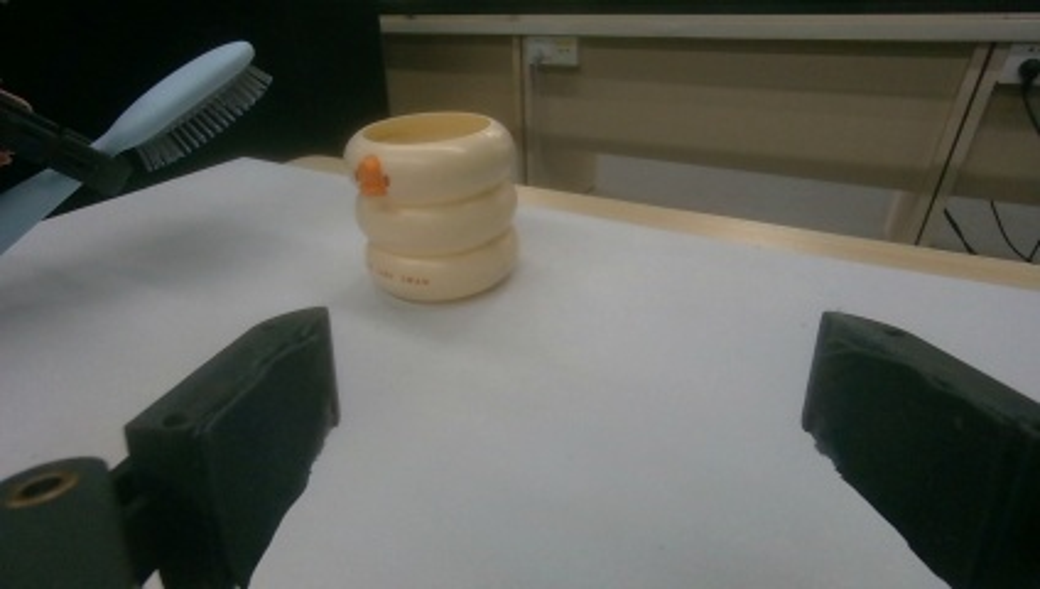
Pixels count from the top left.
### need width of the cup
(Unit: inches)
3.8 in

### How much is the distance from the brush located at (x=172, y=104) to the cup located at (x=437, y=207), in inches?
8.1 in

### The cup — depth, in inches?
12.0 in

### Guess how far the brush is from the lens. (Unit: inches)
13.9 in

